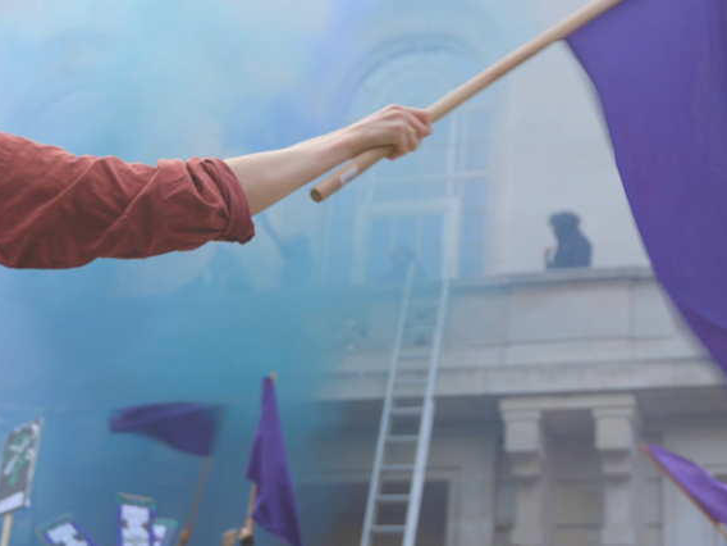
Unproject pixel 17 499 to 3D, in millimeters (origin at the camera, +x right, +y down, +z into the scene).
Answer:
(-1875, 1224, 5820)

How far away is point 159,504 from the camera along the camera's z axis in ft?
27.2

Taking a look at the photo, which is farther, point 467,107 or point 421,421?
point 467,107

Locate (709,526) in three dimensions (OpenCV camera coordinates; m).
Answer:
(2.22, 1.62, 6.81)

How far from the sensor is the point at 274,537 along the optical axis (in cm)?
773

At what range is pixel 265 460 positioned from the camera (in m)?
6.03

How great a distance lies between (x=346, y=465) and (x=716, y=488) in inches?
119

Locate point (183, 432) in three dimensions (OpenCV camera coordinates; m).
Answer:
(-1.23, 1.09, 7.36)

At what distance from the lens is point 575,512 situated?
7233 millimetres

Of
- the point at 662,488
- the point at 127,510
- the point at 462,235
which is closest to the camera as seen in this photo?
the point at 127,510

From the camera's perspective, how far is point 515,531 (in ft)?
23.1

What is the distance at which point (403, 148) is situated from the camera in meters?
1.56

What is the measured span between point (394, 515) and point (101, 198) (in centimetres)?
692

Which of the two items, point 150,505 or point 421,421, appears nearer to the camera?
point 150,505

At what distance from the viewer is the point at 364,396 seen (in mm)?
7786

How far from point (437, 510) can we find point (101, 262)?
3.47 metres

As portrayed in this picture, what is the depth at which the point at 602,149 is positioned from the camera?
7907 mm

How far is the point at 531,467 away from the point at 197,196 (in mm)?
6241

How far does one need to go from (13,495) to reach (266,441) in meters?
1.40

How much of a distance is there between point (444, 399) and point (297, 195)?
96.1 inches

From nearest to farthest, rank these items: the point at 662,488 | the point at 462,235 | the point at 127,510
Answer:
1. the point at 127,510
2. the point at 662,488
3. the point at 462,235

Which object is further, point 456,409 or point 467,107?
point 467,107

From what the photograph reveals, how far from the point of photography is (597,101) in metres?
2.38
